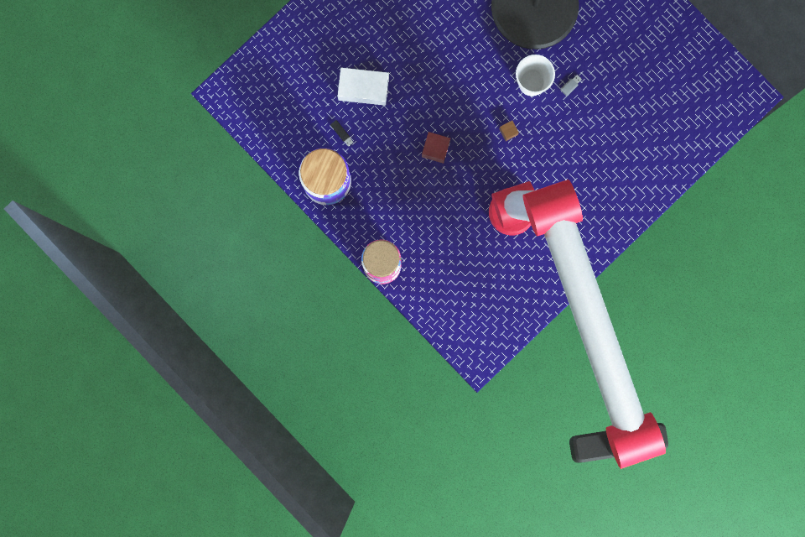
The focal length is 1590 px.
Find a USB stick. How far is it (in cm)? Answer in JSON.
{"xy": [570, 86], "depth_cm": 286.5}
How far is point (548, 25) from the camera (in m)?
2.865
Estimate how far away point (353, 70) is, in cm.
283.3
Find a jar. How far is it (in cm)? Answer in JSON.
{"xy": [381, 261], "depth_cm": 269.6}
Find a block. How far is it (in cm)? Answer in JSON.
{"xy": [363, 86], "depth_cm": 283.1}
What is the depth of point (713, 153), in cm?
286.5
